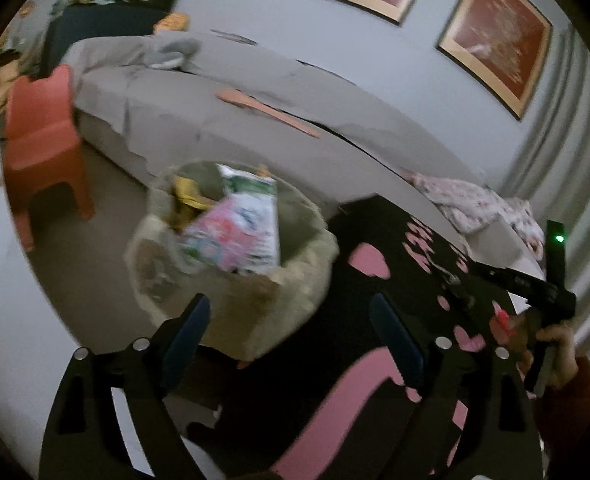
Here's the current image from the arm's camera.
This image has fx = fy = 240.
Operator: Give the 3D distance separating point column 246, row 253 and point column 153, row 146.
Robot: 26.9 inches.
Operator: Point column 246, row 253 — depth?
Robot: 9.7 inches.
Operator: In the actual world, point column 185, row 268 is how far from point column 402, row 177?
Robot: 41.6 inches.
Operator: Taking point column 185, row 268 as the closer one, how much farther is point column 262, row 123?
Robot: 21.8 inches.
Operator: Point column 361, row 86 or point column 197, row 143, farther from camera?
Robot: Point column 361, row 86.
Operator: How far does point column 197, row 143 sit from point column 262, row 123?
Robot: 9.6 inches.
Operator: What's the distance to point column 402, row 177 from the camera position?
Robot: 39.1 inches.
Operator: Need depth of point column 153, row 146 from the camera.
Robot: 25.7 inches.
